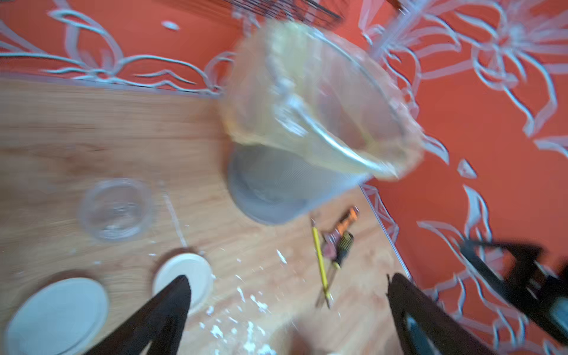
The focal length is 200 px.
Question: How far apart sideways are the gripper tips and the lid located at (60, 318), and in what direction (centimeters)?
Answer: The side-to-side move that centers the gripper on the lid located at (60, 318) is 26.5 cm left.

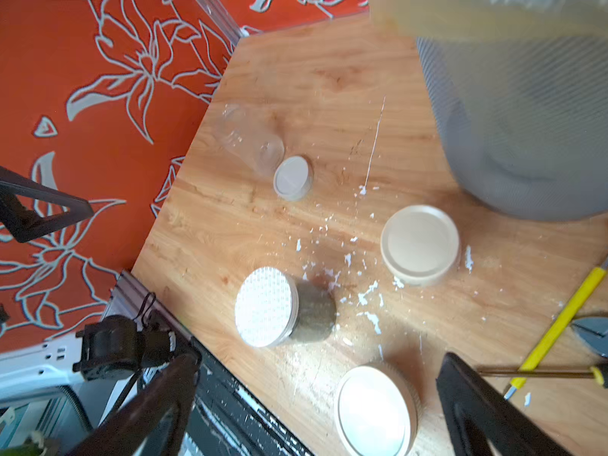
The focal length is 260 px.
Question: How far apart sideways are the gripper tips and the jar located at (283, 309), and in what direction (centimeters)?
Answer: The side-to-side move that centers the gripper on the jar located at (283, 309) is 4.0 cm left.

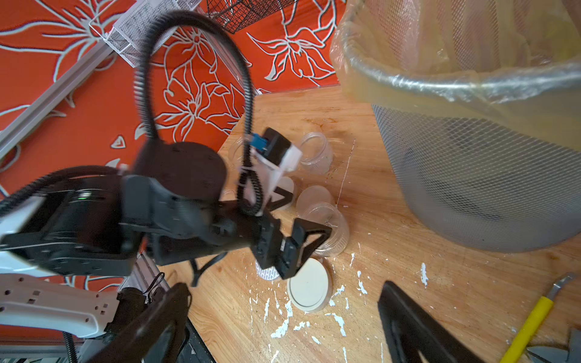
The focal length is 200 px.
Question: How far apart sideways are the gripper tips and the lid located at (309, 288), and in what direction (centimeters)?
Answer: The side-to-side move that centers the gripper on the lid located at (309, 288) is 4.3 cm right.

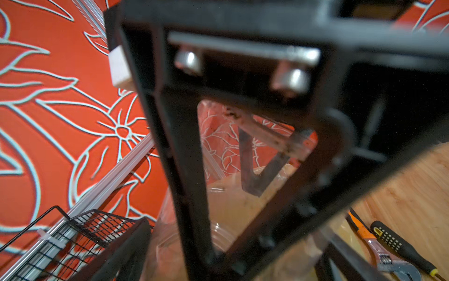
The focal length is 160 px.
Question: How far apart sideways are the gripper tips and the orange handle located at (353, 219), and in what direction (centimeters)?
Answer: The side-to-side move that centers the gripper on the orange handle located at (353, 219) is 30.2 cm right.

